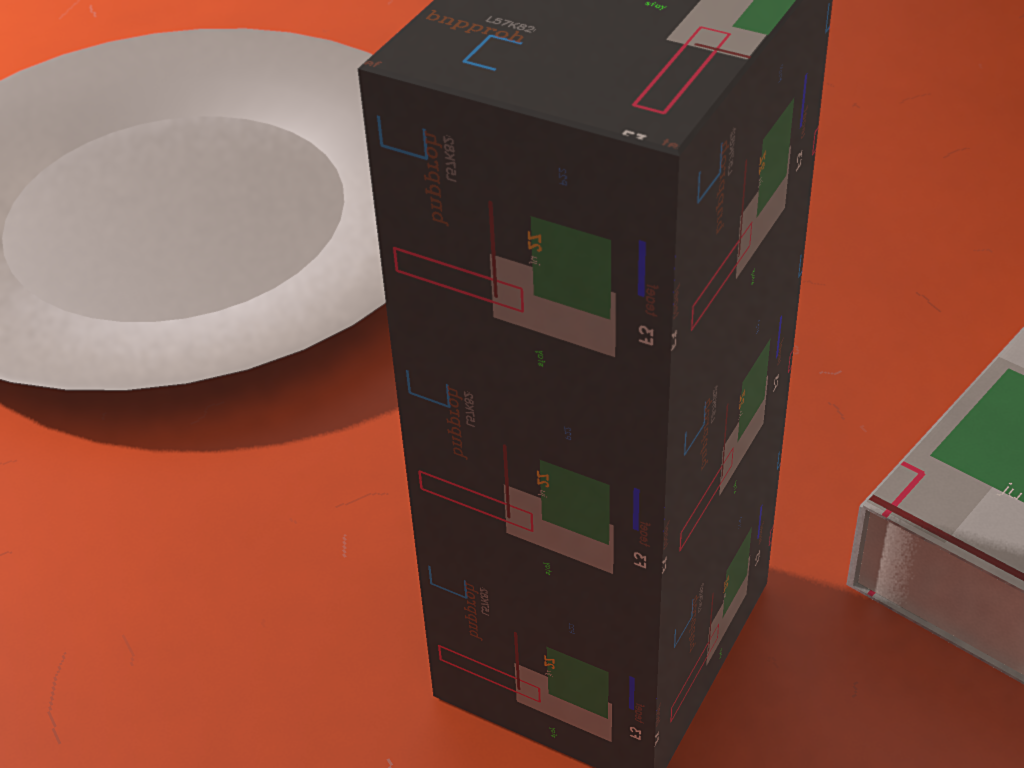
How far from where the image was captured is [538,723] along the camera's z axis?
413 mm

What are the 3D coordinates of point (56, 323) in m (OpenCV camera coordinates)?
(-0.157, -0.021, 0.543)

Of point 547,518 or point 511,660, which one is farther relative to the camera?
point 511,660

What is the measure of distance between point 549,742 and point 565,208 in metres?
0.178

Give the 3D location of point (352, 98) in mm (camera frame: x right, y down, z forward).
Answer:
(-64, -114, 631)

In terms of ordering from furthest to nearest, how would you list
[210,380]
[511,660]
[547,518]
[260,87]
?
1. [260,87]
2. [210,380]
3. [511,660]
4. [547,518]

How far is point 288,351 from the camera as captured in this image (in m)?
0.514

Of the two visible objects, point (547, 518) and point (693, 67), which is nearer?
point (693, 67)

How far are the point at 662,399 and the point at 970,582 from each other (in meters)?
0.153

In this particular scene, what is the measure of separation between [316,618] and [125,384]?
108 millimetres

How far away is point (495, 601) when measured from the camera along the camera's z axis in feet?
1.269

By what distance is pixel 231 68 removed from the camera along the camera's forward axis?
0.651 m

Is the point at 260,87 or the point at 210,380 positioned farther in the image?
the point at 260,87

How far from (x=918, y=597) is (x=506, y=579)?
13.1cm

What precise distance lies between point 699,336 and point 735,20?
0.203 feet

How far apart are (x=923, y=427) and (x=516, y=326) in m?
0.224

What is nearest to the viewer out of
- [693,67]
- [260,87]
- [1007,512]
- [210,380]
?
[693,67]

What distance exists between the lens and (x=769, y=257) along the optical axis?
1.134ft

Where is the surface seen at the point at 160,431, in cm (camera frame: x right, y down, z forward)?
(-11.4, 1.5, 51.3)

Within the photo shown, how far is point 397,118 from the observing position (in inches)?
11.78

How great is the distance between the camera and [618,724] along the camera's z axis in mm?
394

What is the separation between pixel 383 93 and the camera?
0.297 metres

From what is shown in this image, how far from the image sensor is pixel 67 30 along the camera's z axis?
0.702 m
